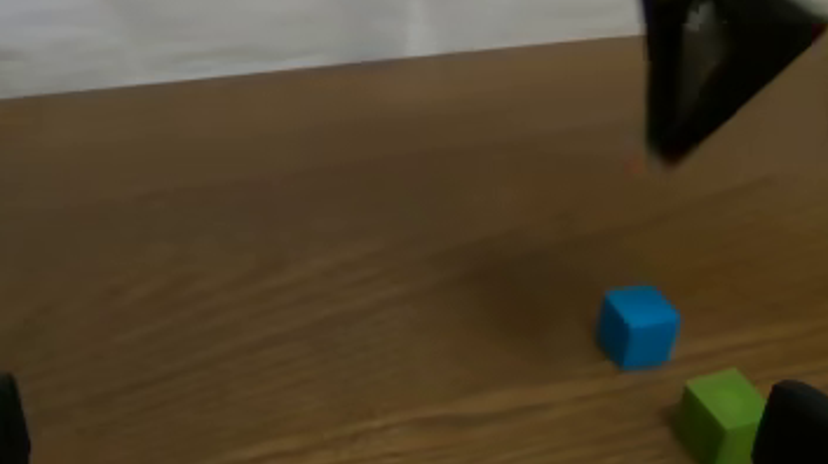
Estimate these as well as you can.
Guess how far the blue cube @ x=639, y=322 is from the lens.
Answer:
It's about 0.348 metres away.
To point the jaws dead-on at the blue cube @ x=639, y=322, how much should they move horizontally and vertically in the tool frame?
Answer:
It's 0.104 metres to the right and 0.153 metres down in the gripper's frame.
